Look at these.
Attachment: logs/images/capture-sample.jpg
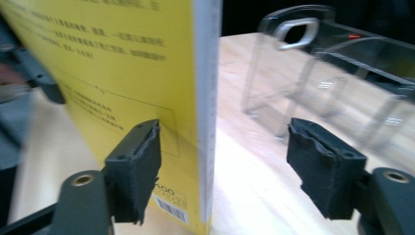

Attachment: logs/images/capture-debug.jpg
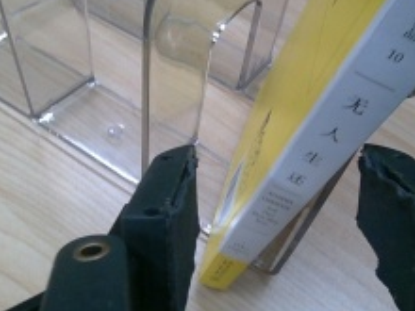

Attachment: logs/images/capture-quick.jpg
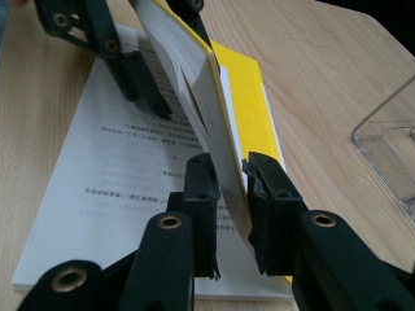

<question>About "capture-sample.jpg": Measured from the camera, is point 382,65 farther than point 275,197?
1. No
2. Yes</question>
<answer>2</answer>
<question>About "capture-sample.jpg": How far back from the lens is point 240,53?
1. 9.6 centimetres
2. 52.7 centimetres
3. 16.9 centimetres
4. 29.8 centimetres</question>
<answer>2</answer>
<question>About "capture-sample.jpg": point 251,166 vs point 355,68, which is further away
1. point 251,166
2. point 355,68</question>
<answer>2</answer>
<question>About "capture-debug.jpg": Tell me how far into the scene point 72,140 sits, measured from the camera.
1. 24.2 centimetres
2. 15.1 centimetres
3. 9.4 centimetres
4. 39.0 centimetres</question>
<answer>1</answer>
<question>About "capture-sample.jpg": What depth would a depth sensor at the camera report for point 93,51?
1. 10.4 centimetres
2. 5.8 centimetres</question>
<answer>1</answer>
